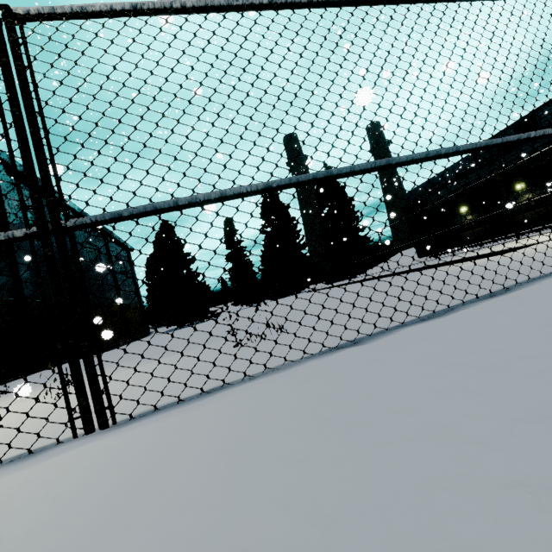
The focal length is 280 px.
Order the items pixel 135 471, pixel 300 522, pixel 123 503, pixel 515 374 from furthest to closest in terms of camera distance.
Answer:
pixel 135 471, pixel 515 374, pixel 123 503, pixel 300 522

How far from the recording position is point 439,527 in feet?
1.82

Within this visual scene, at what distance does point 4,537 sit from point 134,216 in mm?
1666

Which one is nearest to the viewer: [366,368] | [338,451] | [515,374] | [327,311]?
[338,451]

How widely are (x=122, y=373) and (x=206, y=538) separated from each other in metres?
4.31

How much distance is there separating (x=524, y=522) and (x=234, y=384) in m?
1.64

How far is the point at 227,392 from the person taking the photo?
1.82m

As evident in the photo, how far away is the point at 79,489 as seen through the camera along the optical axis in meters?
1.11

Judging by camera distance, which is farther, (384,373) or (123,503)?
(384,373)

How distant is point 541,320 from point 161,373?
341 centimetres

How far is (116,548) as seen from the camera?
2.40 ft

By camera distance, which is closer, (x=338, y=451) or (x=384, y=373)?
(x=338, y=451)

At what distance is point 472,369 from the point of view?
117 cm

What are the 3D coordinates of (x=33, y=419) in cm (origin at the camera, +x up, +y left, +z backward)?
(-140, 236, -269)

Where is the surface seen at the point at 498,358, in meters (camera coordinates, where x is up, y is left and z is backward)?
(-0.36, -0.98, -1.21)

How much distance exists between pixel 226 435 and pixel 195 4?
3.10 meters

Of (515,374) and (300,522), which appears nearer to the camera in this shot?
(300,522)

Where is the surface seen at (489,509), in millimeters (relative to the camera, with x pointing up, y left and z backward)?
(-477, -437, -564)

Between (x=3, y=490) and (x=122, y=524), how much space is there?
952 mm

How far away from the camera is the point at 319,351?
210 centimetres

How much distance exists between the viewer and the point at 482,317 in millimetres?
1905

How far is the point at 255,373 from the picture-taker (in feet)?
6.63

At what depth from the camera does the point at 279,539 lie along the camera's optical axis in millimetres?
628
